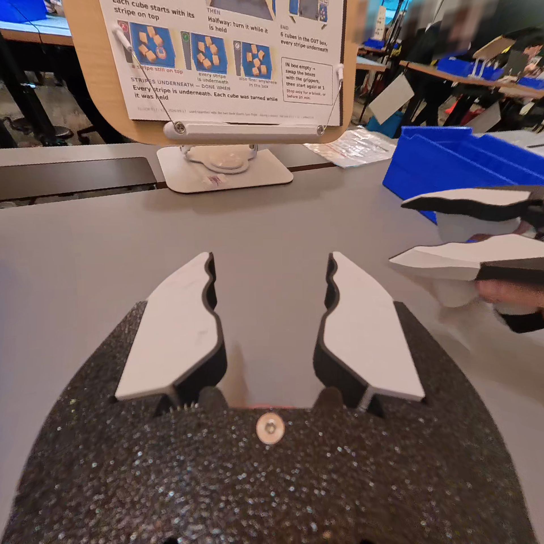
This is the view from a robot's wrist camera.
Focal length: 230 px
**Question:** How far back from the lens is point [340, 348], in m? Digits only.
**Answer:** 0.071

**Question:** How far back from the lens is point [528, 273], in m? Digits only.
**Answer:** 0.141

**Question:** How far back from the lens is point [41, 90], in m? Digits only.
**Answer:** 2.530

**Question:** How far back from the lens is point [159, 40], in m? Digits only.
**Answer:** 0.234

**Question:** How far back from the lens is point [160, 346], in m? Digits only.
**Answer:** 0.071

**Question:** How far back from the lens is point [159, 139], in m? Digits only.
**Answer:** 0.264

